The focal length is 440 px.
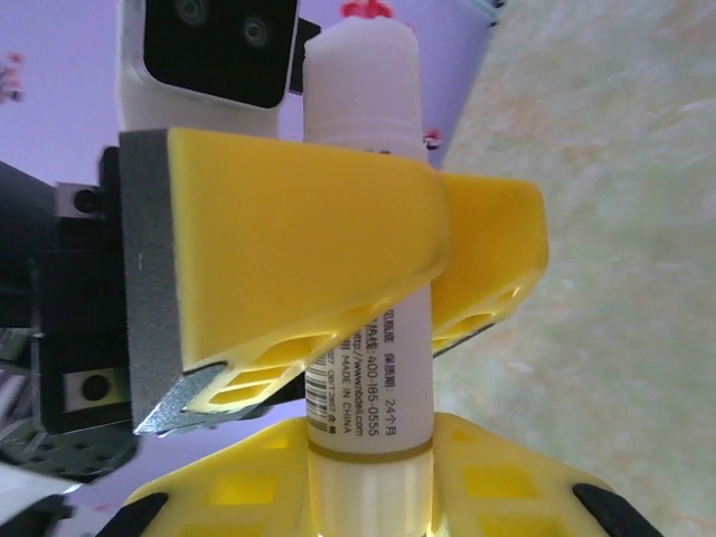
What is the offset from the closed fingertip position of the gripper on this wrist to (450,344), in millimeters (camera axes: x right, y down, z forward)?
(20, -19, 12)

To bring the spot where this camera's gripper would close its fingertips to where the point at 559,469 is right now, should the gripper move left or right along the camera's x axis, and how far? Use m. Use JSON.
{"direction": "right", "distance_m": 0.029}

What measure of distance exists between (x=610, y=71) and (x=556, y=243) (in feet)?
0.56

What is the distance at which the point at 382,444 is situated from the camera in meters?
0.07

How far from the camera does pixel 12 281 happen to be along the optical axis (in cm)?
14.4

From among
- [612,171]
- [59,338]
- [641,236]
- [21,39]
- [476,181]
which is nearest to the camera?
[476,181]

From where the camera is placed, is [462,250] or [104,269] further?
[104,269]

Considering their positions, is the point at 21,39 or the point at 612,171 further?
the point at 21,39

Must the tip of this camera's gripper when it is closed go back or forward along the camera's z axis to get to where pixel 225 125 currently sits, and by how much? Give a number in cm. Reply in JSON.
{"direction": "forward", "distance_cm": 3.4}

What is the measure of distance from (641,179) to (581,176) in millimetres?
63

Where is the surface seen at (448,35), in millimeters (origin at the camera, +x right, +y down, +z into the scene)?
(140, -378, 698)

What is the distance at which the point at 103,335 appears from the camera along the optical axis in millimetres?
105

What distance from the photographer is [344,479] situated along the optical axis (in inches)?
2.95

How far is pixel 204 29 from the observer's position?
114 millimetres

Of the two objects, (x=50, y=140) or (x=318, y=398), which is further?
(x=50, y=140)

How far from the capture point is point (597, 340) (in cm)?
34.2

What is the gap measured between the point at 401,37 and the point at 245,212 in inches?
1.81

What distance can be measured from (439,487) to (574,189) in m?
0.41

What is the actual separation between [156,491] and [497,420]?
40.0 centimetres

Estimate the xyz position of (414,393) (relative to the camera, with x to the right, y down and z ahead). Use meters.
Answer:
(0.009, 0.022, 0.076)

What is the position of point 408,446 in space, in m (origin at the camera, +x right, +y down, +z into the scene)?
(0.008, 0.031, 0.075)

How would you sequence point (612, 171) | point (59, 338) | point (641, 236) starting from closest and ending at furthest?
point (59, 338), point (641, 236), point (612, 171)

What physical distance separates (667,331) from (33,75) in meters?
0.74

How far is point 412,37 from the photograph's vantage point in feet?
0.27

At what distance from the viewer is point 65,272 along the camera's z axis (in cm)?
9.8

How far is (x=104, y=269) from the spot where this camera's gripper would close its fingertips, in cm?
7.3

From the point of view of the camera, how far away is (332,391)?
0.08 meters
